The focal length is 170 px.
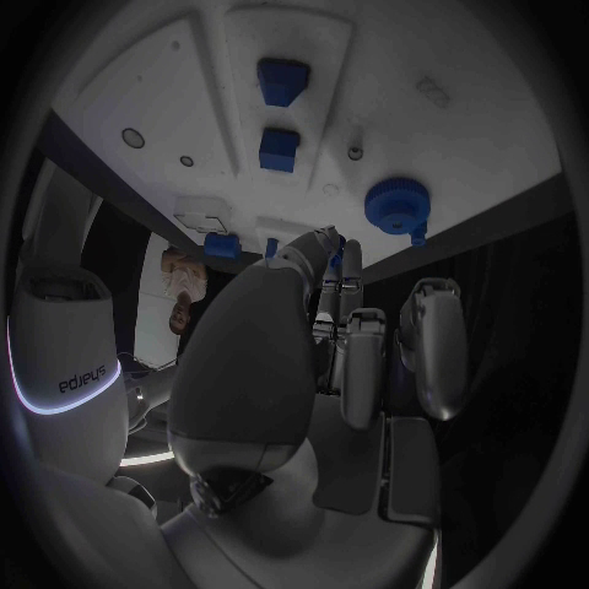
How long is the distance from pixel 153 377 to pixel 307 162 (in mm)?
618

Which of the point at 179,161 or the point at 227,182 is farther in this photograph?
the point at 227,182

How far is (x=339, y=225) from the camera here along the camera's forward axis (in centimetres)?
17.8

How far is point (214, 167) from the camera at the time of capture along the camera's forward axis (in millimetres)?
110

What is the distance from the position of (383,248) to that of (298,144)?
0.544 ft

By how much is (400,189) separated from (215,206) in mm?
181

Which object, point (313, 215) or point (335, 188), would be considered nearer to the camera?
point (335, 188)

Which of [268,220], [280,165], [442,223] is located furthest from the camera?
[268,220]

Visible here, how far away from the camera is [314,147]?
8.8 centimetres

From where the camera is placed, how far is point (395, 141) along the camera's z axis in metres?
0.07

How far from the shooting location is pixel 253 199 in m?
0.16

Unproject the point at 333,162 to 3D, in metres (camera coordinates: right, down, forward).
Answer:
(0.025, -0.074, 0.101)

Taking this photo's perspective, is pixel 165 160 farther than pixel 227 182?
No

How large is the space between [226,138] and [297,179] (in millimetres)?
59

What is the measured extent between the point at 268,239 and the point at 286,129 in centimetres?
14.5

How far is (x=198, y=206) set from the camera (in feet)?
0.54

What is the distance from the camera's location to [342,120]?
70mm

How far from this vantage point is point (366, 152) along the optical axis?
3.39 inches

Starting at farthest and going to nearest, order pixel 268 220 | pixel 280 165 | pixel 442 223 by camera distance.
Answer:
1. pixel 268 220
2. pixel 442 223
3. pixel 280 165

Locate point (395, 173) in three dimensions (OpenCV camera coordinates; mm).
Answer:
(69, -68, 93)

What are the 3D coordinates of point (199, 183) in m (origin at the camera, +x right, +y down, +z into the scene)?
(-0.098, -0.090, 0.137)

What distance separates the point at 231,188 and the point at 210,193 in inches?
1.27

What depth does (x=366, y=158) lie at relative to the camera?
0.297 feet
